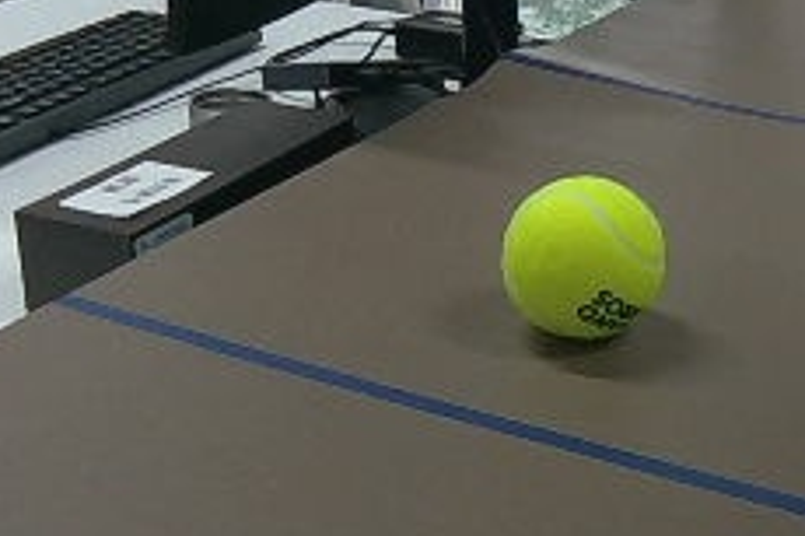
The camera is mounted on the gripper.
Width-wise, the tennis ball @ (579, 257) comes in at 67 millimeters.
